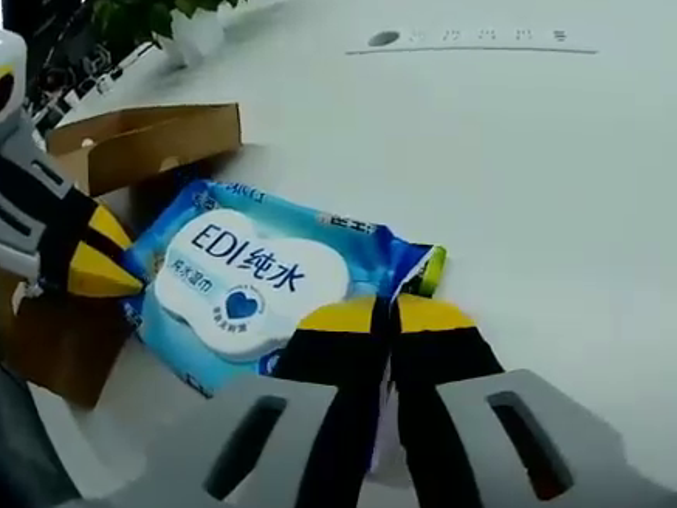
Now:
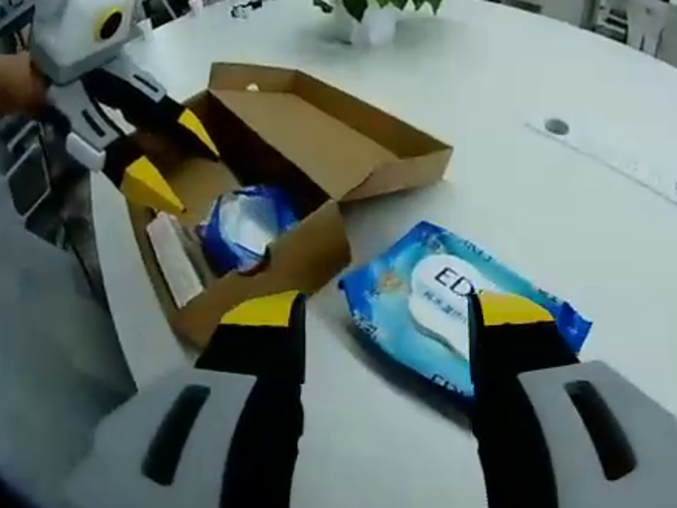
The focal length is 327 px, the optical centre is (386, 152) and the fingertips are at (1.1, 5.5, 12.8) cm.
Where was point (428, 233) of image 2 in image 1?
[199, 192]
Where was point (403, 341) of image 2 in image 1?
[160, 331]
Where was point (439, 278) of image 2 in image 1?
[196, 240]
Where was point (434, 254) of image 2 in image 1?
[202, 214]
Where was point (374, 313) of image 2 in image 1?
[143, 304]
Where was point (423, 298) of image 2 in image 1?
[171, 270]
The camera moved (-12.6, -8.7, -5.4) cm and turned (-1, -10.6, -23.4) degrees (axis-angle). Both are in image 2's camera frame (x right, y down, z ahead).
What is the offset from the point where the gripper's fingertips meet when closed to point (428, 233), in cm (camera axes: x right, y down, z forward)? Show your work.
Same point in image 1: (199, 192)
Lens distortion: too large to triangulate
Depth ≈ 26.9 cm
Right of the camera ≈ 3.6 cm
Down from the camera ≈ 6.8 cm
From the fingertips = (right, down, depth) - fingertips = (3.6, 6.8, 26.9) - (1.1, 5.5, 12.8) = (2.5, 1.3, 14.1) cm
Between the fingers? no
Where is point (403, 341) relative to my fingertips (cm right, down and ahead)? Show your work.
Same point in image 1: (160, 331)
Lens distortion: too large to triangulate
Depth ≈ 19.1 cm
Right of the camera ≈ 1.2 cm
Down from the camera ≈ 12.6 cm
From the fingertips = (right, down, depth) - fingertips = (1.2, 12.6, 19.1) - (1.1, 5.5, 12.8) = (0.1, 7.1, 6.3) cm
Between the fingers? no
